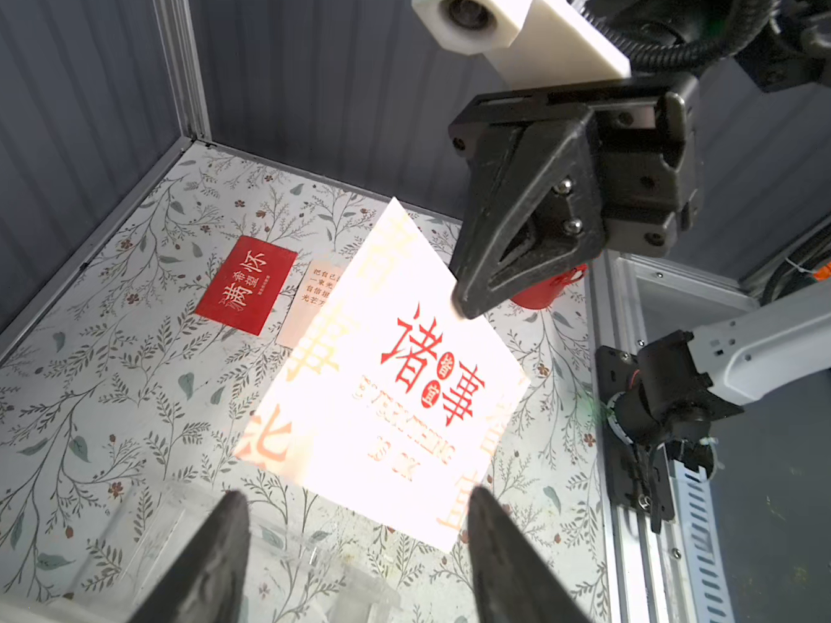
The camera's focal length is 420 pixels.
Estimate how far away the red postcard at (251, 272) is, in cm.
61.9
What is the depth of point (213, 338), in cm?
53.9
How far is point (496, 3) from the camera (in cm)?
12.7
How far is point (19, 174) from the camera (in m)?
0.49
